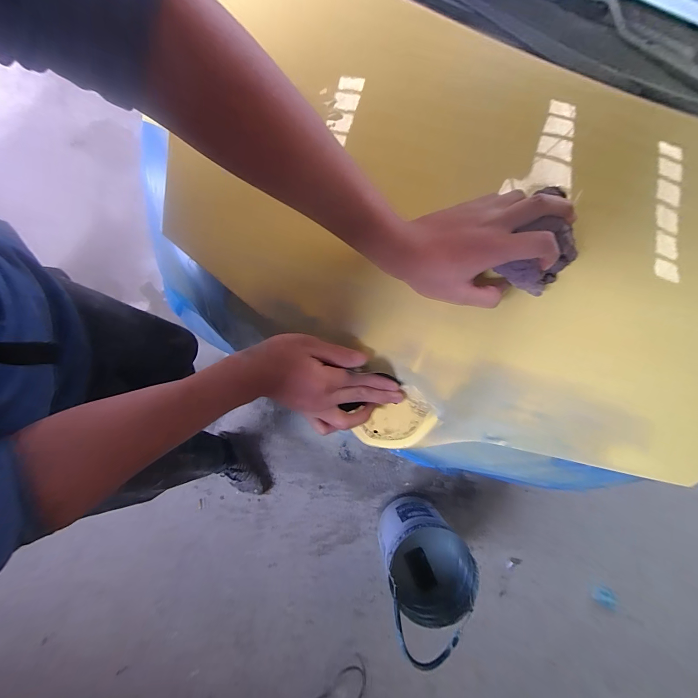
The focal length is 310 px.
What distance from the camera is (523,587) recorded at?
3.891 feet

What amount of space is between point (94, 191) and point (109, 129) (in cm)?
33.0

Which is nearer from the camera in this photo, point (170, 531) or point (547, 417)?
point (547, 417)

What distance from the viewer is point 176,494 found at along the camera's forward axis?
1.256 m

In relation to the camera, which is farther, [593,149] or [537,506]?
[537,506]

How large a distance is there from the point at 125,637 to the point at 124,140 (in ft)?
7.350

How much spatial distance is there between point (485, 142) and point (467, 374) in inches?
15.01

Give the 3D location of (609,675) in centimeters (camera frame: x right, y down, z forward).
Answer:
(94.6, 118.2, 111.8)

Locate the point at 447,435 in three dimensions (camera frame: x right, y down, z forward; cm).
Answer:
(12.5, 10.9, 39.0)

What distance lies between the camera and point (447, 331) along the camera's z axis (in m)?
0.349

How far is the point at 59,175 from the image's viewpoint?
5.397 feet

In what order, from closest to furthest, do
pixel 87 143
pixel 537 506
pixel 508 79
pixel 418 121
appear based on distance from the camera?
pixel 508 79
pixel 418 121
pixel 537 506
pixel 87 143

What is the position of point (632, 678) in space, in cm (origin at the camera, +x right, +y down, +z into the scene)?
(107.7, 125.0, 117.2)

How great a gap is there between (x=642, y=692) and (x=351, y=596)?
1.179 metres

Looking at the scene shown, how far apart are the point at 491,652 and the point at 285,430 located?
1.166 meters

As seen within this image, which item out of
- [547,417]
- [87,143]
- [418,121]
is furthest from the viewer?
[87,143]

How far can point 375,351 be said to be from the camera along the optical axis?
0.359 meters

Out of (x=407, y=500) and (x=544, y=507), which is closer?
(x=407, y=500)

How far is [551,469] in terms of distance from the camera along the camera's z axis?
2.195 ft

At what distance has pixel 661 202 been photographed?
0.479 metres

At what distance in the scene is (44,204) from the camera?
5.053ft

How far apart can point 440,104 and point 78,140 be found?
81.18 inches

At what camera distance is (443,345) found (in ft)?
1.146
